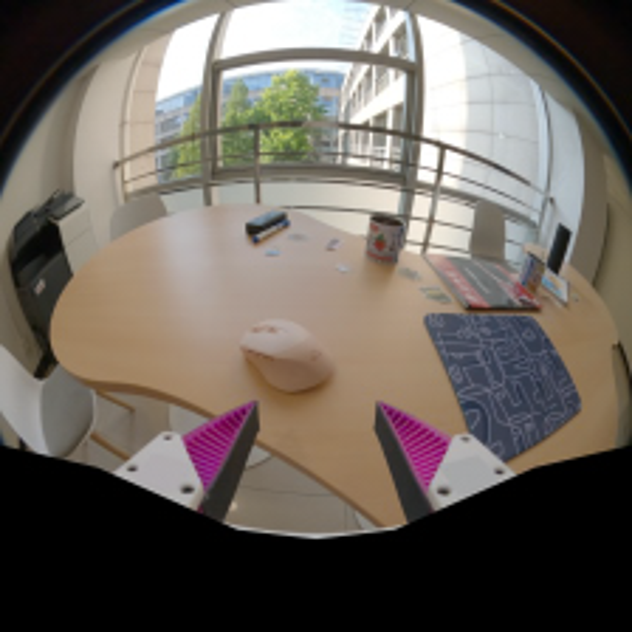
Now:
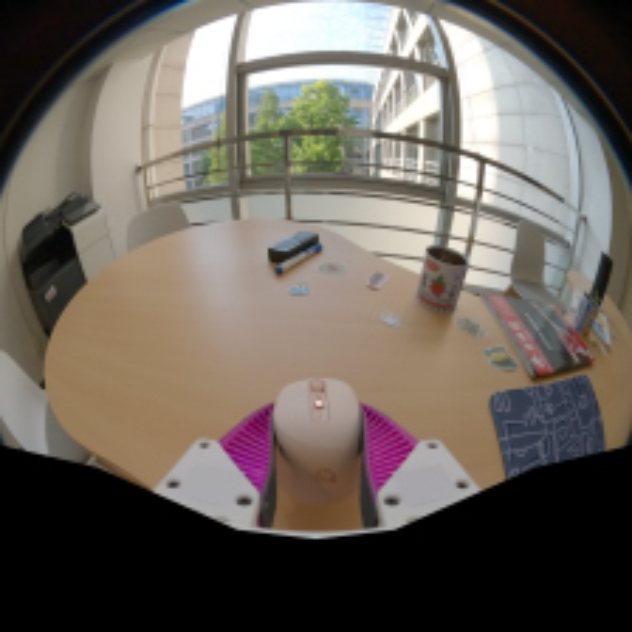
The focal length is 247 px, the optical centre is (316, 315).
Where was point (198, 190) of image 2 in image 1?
[174, 182]
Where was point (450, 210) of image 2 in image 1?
[410, 193]
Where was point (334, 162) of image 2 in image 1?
[301, 151]
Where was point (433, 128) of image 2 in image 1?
[399, 116]
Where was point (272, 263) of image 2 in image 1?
[249, 235]
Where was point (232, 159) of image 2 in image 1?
[205, 152]
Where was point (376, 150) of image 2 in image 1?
[344, 139]
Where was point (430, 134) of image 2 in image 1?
[397, 122]
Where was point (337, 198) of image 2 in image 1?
[303, 185]
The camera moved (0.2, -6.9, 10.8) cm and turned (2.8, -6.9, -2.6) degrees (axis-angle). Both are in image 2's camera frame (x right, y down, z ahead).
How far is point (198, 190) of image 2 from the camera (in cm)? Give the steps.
Match in image 1: (174, 182)
Lens distortion: too large to triangulate
Estimated depth ≈ 163.8 cm
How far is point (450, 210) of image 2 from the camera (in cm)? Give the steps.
Match in image 1: (410, 193)
Lens distortion: too large to triangulate
Estimated depth ≈ 141.6 cm
